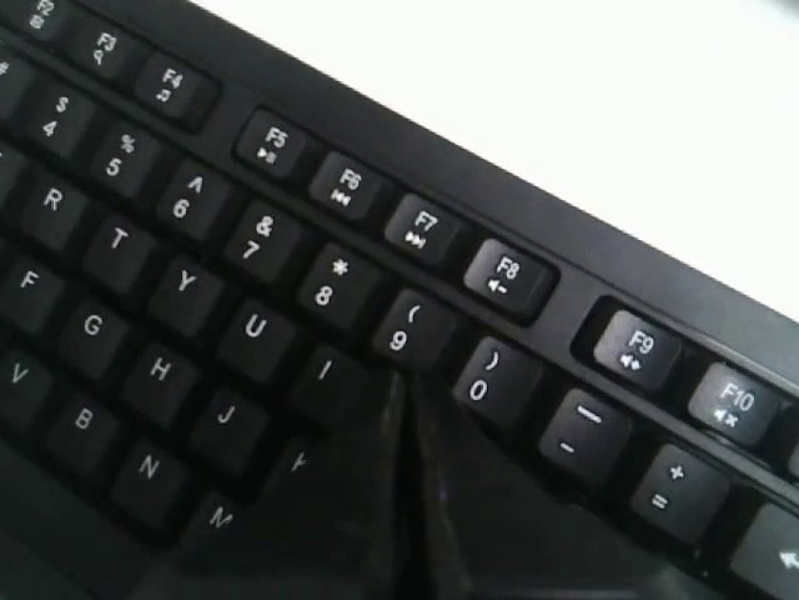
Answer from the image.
Is the keyboard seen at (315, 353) less than 4 cm from where the fingers end?
Answer:
Yes.
